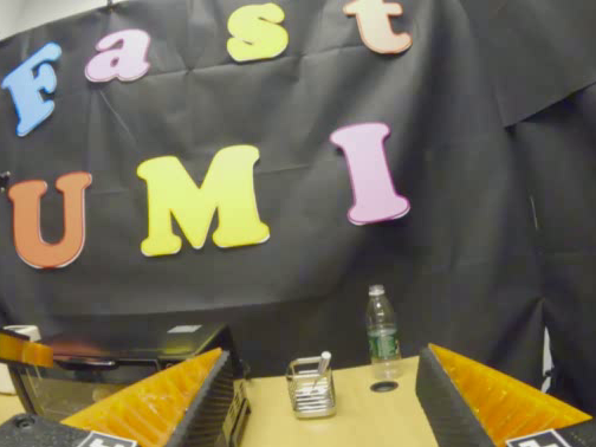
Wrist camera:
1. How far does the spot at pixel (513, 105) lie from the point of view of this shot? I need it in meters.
I'd estimate 0.90m.
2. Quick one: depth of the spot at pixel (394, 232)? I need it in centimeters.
The camera is 98cm from the spot at pixel (394, 232).
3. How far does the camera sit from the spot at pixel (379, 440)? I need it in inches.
Depth: 18in.
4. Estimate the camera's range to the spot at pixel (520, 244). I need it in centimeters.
About 90cm.
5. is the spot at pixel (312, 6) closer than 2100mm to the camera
Yes.
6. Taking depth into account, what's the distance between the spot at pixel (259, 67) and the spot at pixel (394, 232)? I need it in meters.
Just about 0.70m.
